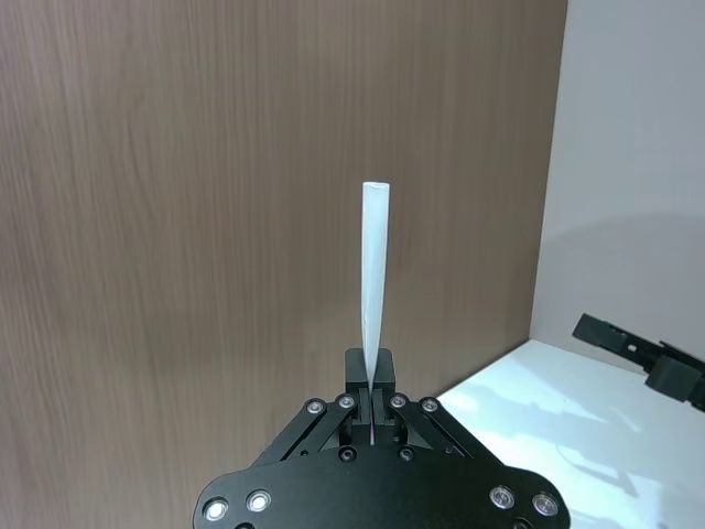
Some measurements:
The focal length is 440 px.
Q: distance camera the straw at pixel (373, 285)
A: Approx. 0.156 m.
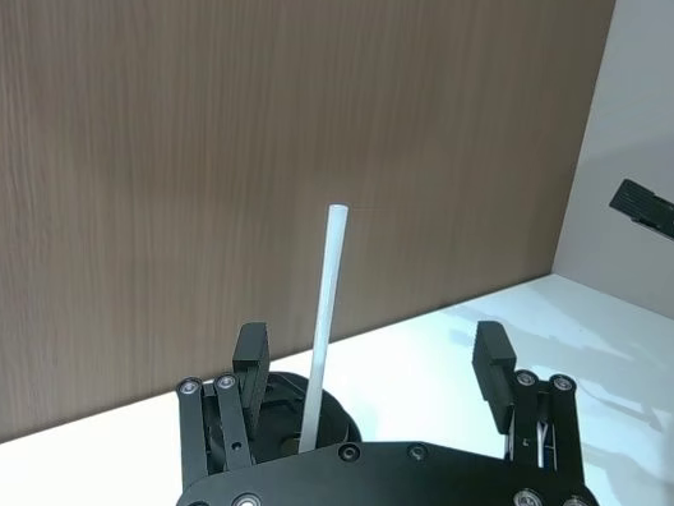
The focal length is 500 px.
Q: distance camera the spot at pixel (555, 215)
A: Approx. 0.776 m.
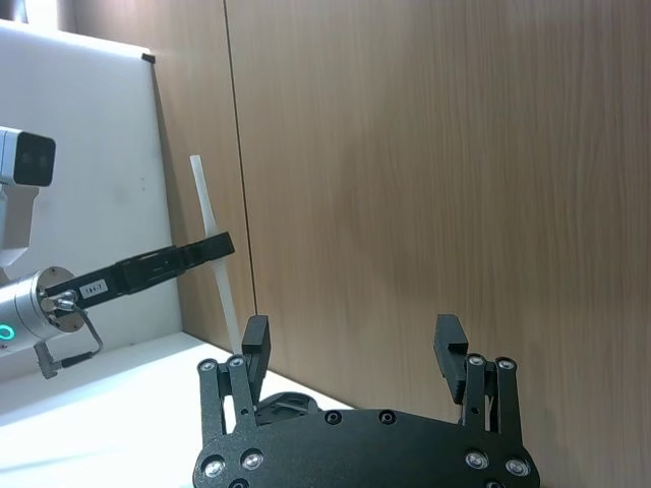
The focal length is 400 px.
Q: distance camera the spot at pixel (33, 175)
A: Approx. 0.314 m.
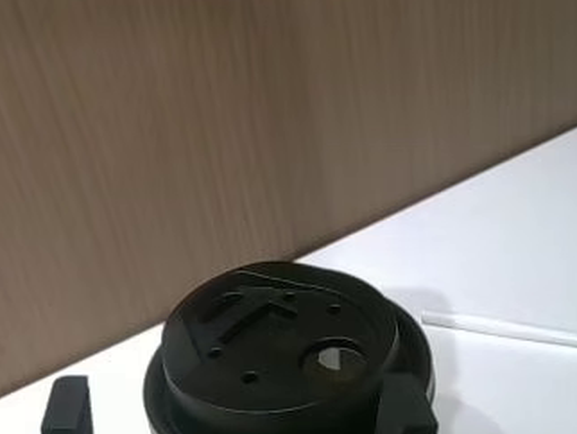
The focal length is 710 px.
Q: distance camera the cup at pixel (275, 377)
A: Approx. 0.193 m.
